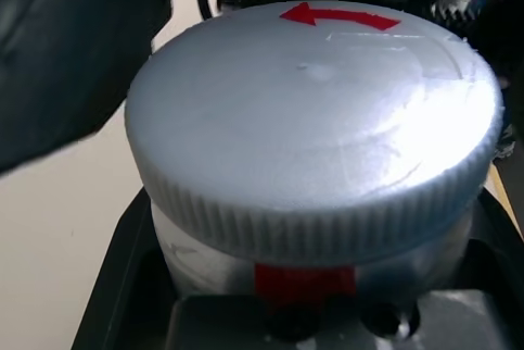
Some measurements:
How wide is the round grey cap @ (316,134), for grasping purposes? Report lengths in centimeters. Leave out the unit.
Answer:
5.6
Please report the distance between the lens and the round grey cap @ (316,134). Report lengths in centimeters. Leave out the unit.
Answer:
6.3
